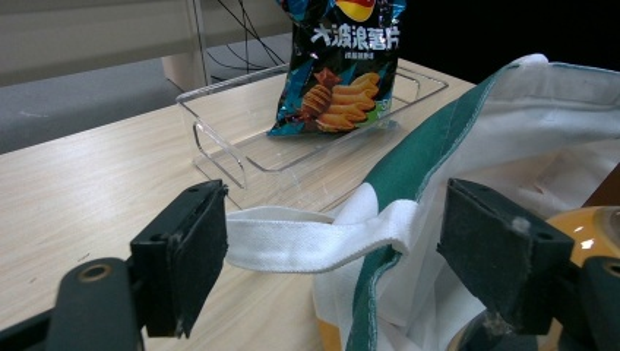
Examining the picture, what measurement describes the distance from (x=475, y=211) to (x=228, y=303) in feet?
0.65

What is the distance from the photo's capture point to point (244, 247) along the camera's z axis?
0.13 meters

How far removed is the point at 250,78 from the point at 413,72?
196mm

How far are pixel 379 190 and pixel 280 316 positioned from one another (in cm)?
11.4

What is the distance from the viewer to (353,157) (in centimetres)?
37.2

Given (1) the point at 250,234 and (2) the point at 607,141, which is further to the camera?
(2) the point at 607,141

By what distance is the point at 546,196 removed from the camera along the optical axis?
27.6 centimetres

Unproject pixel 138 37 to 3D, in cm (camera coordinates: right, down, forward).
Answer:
(-73.4, -59.3, 134.7)

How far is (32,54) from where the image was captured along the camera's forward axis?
1.15 meters

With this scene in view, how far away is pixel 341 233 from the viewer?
0.405 feet

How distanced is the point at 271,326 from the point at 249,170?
0.11 metres

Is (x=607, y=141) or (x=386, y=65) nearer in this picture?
(x=607, y=141)

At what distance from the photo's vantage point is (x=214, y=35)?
1.55 meters

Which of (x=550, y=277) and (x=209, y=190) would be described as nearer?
(x=550, y=277)

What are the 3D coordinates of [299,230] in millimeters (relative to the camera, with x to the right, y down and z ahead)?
(-4, 22, 129)

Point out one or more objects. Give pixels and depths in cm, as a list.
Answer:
- strap (306, 237): 12.7 cm

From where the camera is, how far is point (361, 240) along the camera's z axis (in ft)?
0.36

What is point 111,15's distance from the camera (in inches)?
48.96
